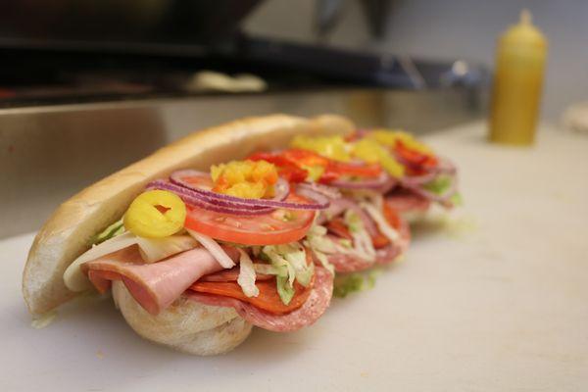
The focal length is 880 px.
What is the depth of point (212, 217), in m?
0.405
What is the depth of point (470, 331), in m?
0.441
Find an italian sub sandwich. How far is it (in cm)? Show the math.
Position in the image: (234, 229)
Endpoints: (23, 285), (452, 171)
Size in the image = √((452 − 23)² + (285 − 171)²) = 444 px
Physical size ≈ 21.0 cm
Distance = focal length × physical size / size in the image = 880 × 21.0 / 444 = 41.6 cm
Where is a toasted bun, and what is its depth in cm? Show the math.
Position in the image: (120, 197)
Endpoints: (31, 312), (343, 118)
Size in the image = √((343 − 31)² + (312 − 118)²) = 367 px
Physical size ≈ 17.5 cm
Distance = focal length × physical size / size in the image = 880 × 17.5 / 367 = 42.0 cm
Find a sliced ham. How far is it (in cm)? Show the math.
Position in the image: (155, 273)
Endpoints: (88, 277), (237, 260)
Size in the image = √((237 − 88)² + (277 − 260)²) = 150 px
Physical size ≈ 6.5 cm
Distance = focal length × physical size / size in the image = 880 × 6.5 / 150 = 38.1 cm
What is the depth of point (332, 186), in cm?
50.6
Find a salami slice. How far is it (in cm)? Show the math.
Position in the image: (280, 320)
Endpoints: (188, 297), (329, 302)
Size in the image = √((329 − 188)² + (302 − 297)²) = 141 px
Physical size ≈ 6.5 cm
Distance = focal length × physical size / size in the image = 880 × 6.5 / 141 = 40.6 cm
